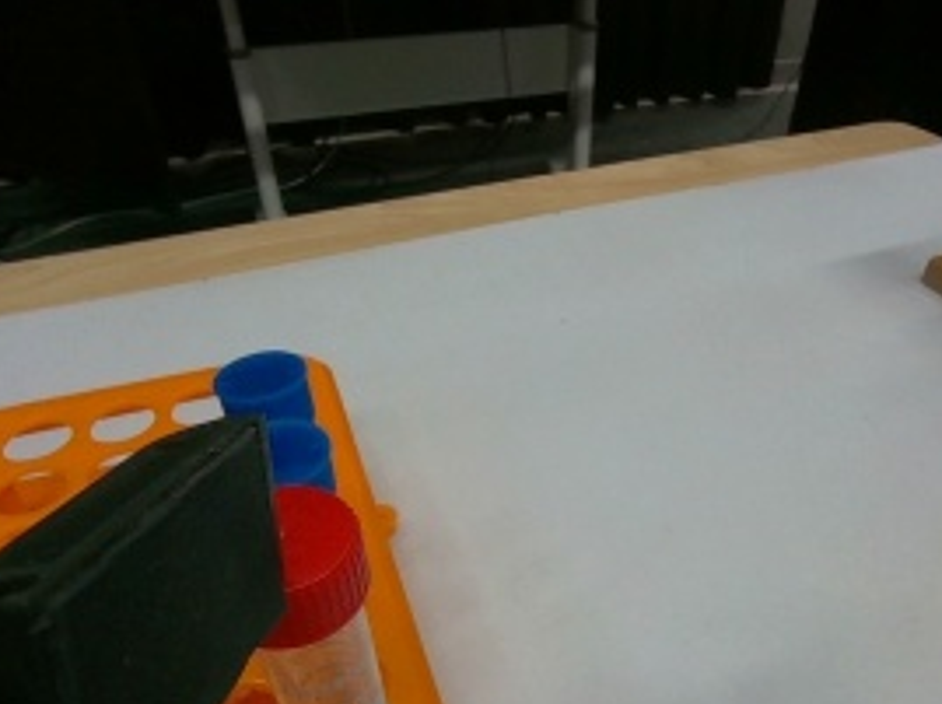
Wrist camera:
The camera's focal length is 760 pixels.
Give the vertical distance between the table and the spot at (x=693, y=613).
0.000 m
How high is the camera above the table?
0.201 m
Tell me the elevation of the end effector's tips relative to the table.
0.123 m
